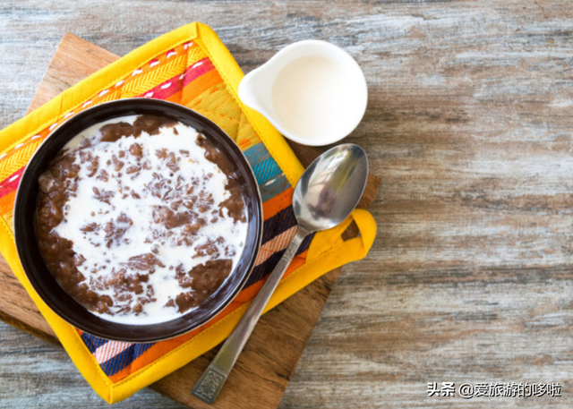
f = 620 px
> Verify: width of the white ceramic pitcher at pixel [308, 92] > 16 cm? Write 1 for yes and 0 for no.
0
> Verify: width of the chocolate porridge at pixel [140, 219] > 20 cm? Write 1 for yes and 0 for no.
0
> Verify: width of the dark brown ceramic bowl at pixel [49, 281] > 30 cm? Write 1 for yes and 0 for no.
0
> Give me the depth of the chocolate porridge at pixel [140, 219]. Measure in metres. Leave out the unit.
0.341
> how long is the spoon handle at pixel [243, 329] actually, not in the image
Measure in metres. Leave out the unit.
0.119
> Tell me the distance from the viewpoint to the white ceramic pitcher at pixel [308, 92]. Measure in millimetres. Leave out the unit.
397
